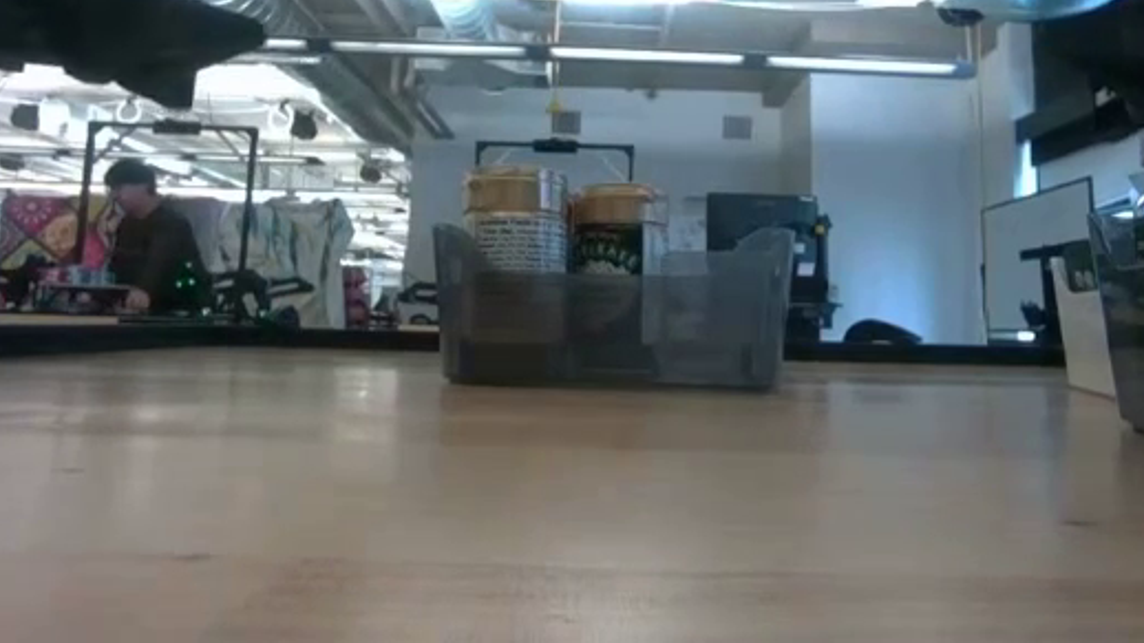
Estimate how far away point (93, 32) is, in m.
0.35
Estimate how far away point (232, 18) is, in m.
0.39
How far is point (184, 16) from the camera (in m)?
0.38
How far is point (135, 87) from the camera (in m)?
0.44
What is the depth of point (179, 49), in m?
0.38
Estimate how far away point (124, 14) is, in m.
0.37
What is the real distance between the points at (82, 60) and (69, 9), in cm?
5.0
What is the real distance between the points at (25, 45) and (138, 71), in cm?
4.9
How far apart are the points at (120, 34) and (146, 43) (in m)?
0.01
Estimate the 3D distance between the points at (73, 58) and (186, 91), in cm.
8.7
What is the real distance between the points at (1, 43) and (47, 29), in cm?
2.7
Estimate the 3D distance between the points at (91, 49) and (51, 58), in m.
0.04
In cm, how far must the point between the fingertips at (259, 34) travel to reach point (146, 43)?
5.3
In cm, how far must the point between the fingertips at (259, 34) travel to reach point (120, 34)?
6.4
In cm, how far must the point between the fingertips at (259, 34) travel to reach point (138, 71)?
7.0
